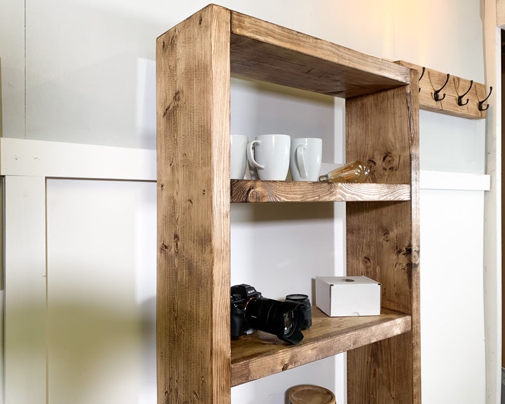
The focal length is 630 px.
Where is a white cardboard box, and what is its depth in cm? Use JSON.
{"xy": [348, 296], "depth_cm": 152.2}
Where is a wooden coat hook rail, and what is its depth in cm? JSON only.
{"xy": [450, 93], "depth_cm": 207.5}
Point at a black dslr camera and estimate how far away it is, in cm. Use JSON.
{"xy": [264, 315], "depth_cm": 131.2}
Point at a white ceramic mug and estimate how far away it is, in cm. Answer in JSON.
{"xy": [270, 156], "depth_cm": 135.2}
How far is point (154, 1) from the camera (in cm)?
143.0
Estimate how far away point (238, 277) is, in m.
1.57
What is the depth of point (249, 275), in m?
1.59
